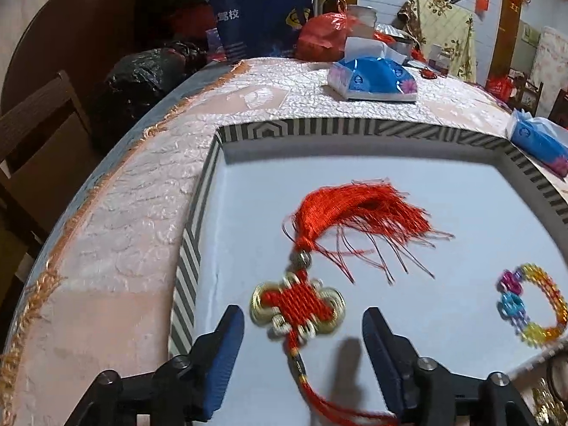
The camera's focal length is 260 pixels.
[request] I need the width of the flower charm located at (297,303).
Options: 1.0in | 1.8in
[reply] 1.8in
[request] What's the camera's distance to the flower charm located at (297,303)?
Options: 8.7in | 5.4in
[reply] 5.4in
